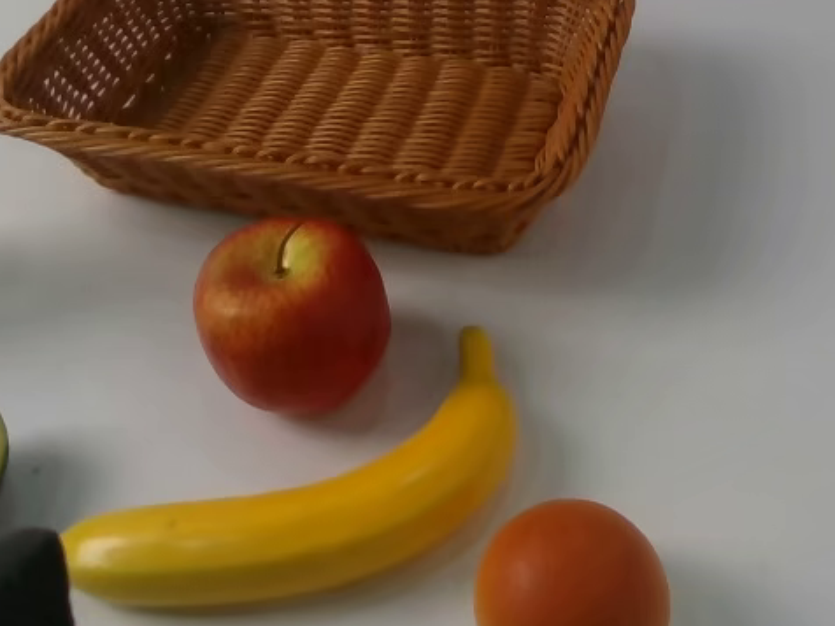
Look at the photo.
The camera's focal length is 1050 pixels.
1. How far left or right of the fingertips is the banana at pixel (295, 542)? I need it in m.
left by 0.057 meters
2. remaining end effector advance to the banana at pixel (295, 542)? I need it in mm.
around 212 millimeters
